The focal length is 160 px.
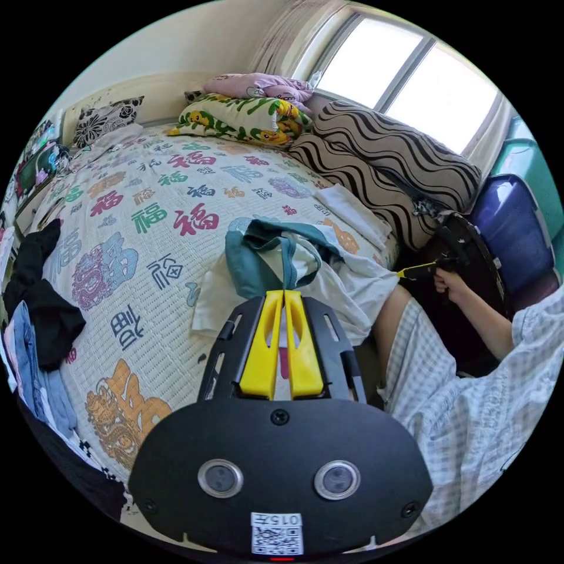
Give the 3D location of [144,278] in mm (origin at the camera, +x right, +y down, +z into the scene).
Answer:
(-267, -17, 251)

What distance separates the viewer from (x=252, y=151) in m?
0.732

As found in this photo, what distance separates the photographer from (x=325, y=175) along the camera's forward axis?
0.821 m

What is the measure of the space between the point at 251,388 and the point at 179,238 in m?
0.369

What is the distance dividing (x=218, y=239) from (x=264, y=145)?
94.2 cm

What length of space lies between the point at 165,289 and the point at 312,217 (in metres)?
0.483

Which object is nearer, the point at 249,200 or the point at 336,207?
the point at 249,200

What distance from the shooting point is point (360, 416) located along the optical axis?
0.043m

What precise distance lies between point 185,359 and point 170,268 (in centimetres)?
17.6

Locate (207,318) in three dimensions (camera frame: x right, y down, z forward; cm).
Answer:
(-12.9, 5.2, 25.9)

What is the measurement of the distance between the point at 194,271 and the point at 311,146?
1.032 metres

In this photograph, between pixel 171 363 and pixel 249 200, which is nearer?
pixel 171 363

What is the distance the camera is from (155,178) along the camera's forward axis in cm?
39.1

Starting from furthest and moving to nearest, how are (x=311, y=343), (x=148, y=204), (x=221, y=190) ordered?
(x=221, y=190) → (x=148, y=204) → (x=311, y=343)

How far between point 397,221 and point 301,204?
0.552m

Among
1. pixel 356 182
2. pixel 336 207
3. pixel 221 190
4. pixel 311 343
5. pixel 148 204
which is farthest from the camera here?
pixel 356 182

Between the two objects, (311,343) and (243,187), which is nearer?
(311,343)

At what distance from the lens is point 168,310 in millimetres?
245

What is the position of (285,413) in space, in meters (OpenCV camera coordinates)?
(0.001, 0.043, 0.047)

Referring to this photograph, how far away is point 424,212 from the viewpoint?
1.984 feet

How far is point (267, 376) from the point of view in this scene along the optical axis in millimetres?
65

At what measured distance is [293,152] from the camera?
0.863m

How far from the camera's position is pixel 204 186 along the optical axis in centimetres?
43.1
